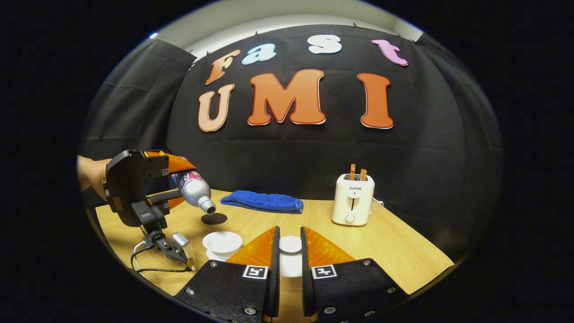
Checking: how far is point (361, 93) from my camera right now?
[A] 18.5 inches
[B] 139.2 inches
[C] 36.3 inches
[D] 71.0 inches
[A] 18.5 inches
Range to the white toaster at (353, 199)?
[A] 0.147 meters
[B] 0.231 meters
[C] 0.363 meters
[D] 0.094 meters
[C] 0.363 meters
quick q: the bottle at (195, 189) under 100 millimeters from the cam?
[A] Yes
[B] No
[B] No
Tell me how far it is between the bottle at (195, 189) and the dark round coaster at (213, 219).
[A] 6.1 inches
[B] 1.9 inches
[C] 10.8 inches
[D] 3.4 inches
[C] 10.8 inches
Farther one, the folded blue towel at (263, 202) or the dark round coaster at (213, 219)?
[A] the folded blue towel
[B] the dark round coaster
[A] the folded blue towel
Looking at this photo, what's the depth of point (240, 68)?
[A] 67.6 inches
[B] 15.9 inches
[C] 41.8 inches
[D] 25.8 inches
[D] 25.8 inches
